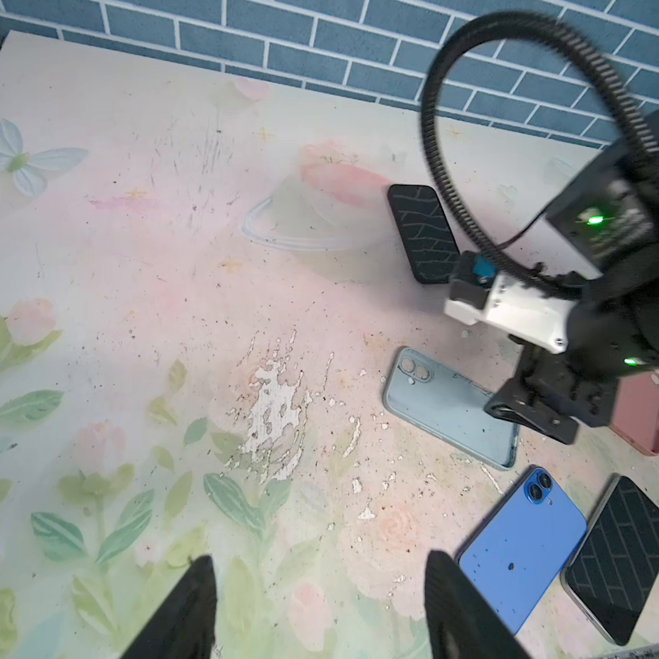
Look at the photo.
### Between the blue phone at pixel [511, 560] and the image centre, which has the smaller pixel x-coordinate, the centre or the object?
1. the centre
2. the object
1

### Which side of the frame, left or right, is free of the blue phone?
1. right
2. left
2

### Which way should the camera turn, right or left, for the pale teal phone case at pixel [431, 394] to still be visible after whatever is at the centre of the current view has left the frame?
1. left
2. right
2

